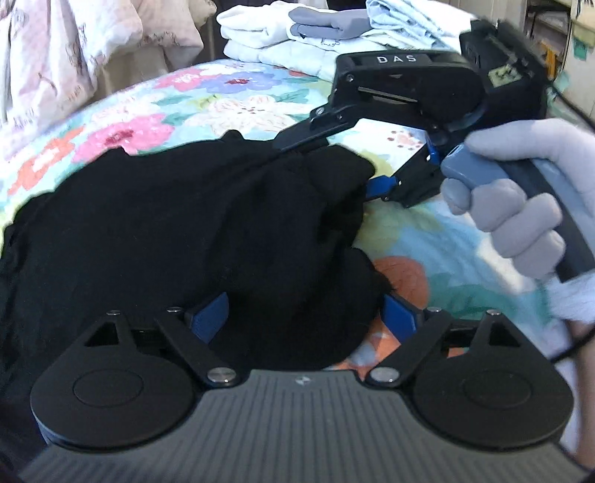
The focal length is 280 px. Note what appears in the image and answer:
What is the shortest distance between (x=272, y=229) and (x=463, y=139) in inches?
5.19

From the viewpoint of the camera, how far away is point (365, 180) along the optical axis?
0.684 feet

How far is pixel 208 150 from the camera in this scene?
228 millimetres

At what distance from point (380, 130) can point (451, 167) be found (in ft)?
0.661

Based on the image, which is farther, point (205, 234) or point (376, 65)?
point (205, 234)

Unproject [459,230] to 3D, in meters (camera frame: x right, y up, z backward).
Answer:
(0.130, 0.000, -0.203)

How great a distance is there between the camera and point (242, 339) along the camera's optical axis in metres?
0.125

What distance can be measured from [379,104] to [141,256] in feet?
0.548

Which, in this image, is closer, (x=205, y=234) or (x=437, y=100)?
(x=437, y=100)

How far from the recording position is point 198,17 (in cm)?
64.8

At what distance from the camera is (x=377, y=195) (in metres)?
0.219

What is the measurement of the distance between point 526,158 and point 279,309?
16.0 centimetres

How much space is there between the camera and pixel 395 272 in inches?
6.97

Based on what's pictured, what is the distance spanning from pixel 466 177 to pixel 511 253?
5.0 centimetres

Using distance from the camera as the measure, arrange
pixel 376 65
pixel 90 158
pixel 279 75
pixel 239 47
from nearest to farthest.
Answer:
pixel 376 65 → pixel 90 158 → pixel 279 75 → pixel 239 47

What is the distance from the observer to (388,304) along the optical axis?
0.128 m

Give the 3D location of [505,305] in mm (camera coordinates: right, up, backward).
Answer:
(145, -53, -153)

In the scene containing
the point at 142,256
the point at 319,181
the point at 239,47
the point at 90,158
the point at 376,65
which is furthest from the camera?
the point at 239,47

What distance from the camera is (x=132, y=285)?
0.143 meters

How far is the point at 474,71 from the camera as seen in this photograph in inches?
4.16

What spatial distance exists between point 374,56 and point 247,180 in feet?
0.403

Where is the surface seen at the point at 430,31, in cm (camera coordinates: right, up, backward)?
(18.0, 28.0, -28.2)

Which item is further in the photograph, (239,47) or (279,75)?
(239,47)
